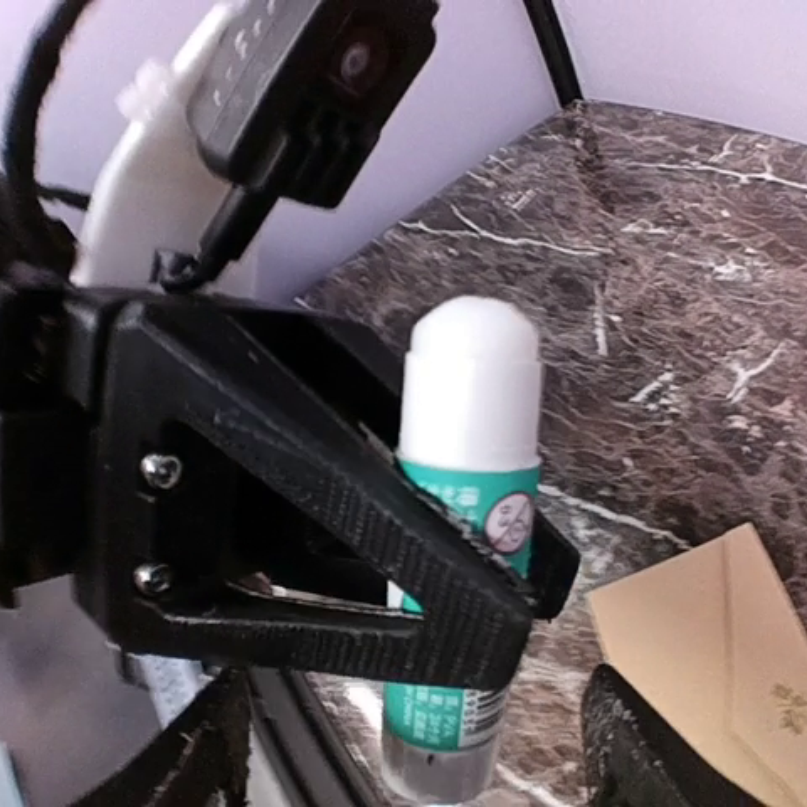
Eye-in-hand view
A person stands opposite the camera, facing it. Is 'reach left from the envelope seen at 705,634' the right advice for getting the glue stick seen at 473,370? -> no
Sweeping a sheet leftward across the whole view, which ends up covered first: the envelope seen at 705,634 or the glue stick seen at 473,370? -> the envelope
